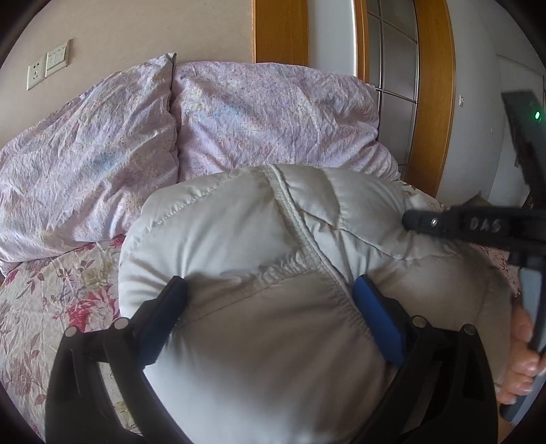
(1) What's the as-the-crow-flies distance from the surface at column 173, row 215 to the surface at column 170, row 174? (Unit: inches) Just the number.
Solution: 10.2
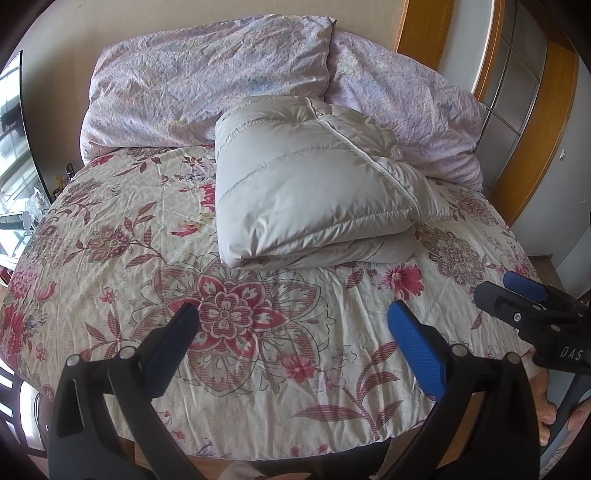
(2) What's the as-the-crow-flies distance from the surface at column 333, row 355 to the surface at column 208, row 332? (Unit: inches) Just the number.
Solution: 4.8
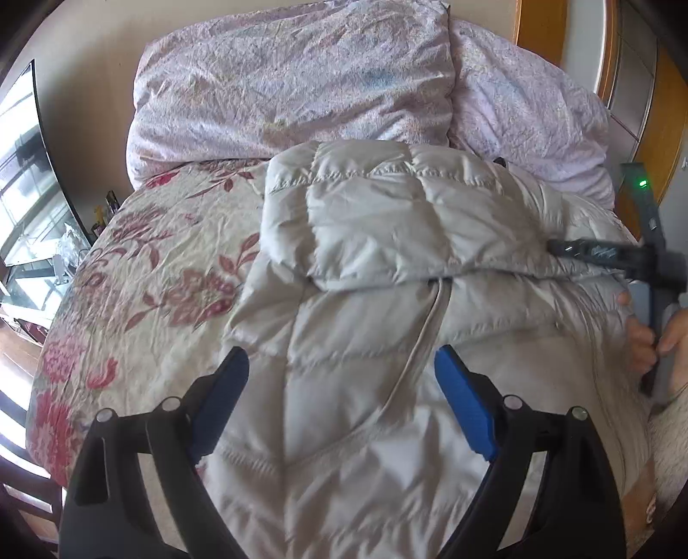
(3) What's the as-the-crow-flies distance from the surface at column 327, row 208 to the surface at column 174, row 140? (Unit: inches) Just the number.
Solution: 14.7
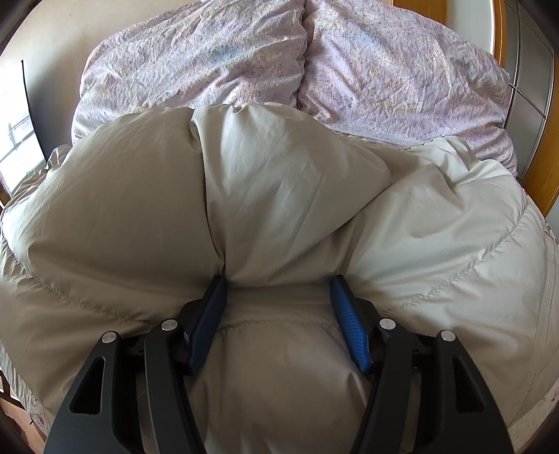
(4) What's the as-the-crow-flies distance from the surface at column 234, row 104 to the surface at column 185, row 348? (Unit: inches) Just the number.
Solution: 14.4
